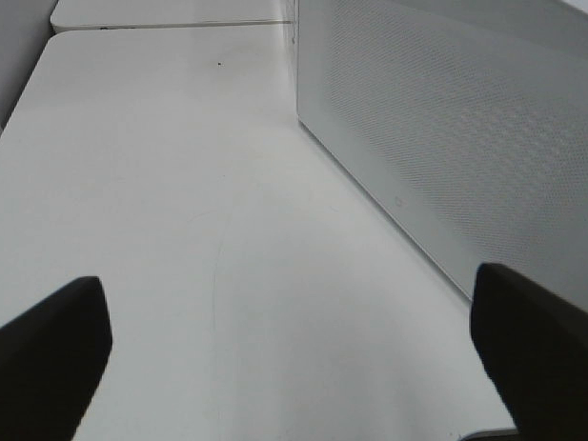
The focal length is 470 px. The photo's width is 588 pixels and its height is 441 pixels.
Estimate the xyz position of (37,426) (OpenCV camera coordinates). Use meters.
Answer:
(-0.049, 0.039, 0.092)

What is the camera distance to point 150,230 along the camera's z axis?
447 mm

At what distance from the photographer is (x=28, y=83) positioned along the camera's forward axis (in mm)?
598

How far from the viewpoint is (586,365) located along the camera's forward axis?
8.1 centimetres

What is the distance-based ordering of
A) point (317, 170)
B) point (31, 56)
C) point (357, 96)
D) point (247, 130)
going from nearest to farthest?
1. point (357, 96)
2. point (317, 170)
3. point (247, 130)
4. point (31, 56)

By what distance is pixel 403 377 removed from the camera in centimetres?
35.7

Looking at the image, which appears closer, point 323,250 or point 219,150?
point 323,250

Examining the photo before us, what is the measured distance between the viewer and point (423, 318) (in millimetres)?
387

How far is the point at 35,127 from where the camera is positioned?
545mm

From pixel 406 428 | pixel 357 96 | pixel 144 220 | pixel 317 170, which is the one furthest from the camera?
pixel 317 170

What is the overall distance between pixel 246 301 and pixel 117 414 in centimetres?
12.3

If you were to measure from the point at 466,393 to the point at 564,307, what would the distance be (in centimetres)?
28.3

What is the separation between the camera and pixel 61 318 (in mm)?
99

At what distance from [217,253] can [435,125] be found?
8.59 inches

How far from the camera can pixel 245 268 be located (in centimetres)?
41.9

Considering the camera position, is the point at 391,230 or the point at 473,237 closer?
the point at 473,237

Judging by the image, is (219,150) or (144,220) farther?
(219,150)

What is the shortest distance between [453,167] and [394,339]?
14.1 centimetres

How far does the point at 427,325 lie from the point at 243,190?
0.217 metres

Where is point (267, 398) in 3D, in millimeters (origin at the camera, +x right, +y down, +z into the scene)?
(-19, 129, 348)

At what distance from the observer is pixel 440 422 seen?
337 mm

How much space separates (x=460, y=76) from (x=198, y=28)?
0.495 m

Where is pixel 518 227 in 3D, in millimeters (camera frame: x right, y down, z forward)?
(145, 4, 307)
